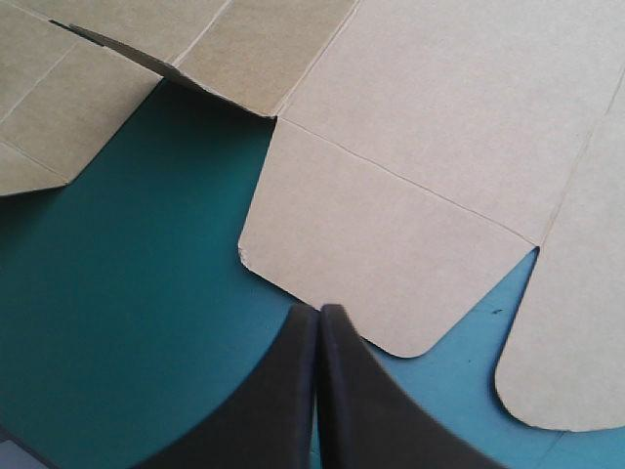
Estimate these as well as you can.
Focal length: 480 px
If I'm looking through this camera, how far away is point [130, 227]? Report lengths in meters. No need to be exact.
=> 0.31 m
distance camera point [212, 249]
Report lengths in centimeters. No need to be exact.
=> 29 cm
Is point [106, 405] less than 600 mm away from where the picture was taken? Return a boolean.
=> true
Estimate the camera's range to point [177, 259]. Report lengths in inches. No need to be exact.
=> 12 in
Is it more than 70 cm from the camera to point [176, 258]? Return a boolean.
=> false
